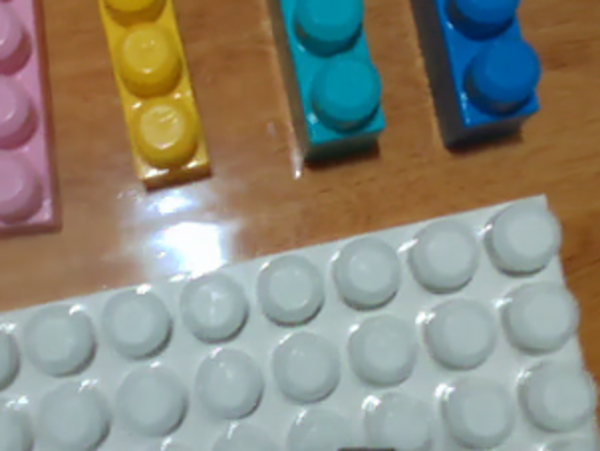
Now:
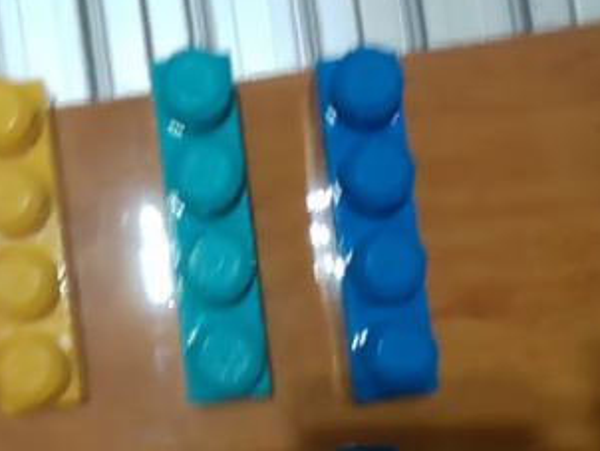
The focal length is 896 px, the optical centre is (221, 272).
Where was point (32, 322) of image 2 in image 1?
[159, 96]
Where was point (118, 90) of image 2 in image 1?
out of view
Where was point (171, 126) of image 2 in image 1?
out of view
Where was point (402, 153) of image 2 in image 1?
out of view
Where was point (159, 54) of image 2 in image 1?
out of view
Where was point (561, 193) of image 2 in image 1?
out of view
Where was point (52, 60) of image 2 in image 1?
out of view
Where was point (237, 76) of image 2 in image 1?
out of view
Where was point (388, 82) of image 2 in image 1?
out of view
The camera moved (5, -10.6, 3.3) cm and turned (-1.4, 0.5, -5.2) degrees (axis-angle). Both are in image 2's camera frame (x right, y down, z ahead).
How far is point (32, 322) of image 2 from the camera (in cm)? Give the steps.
In image 1: (159, 96)
Lens distortion: small
With the camera's turn undone = (159, 96) rotated by (1.4, -0.5, 5.2) degrees = (168, 68)
Shift in y = 68 - 322 = -254 px
Pixels from centre = 68 - 272 = -204 px
Depth = (focal length * move down - pixels from centre * move ahead) / shift = (896 * (-10.6) - (-204) * 3.3) / (-254) = (-9497.6 - (-673.2)) / (-254) = -8824.4 / (-254) = 34.7 cm
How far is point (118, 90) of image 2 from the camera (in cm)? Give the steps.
In image 1: out of view, so can't triangulate
Depth by eye ≈ 38.0 cm
